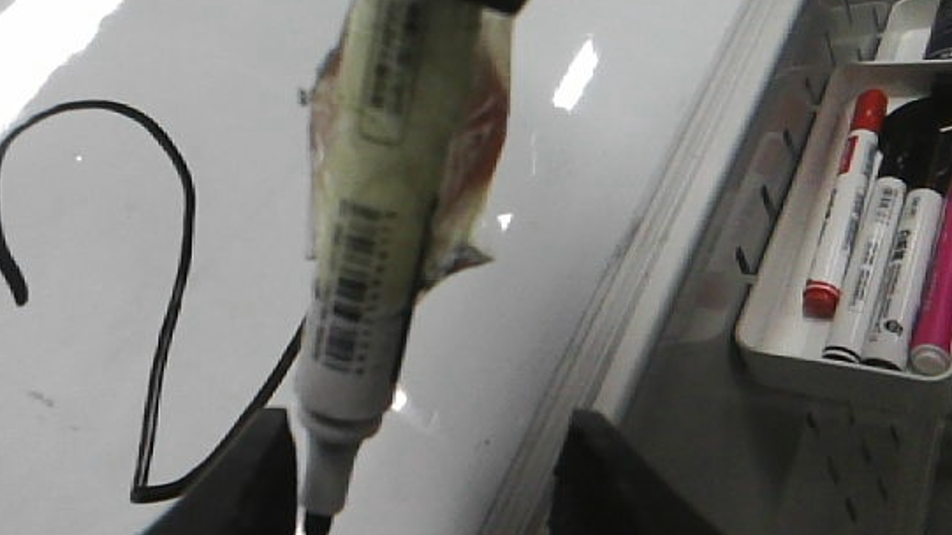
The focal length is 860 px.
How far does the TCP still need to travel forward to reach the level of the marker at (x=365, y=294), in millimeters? 13
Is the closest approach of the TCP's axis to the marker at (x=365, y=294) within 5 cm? yes
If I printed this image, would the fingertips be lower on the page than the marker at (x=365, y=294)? yes
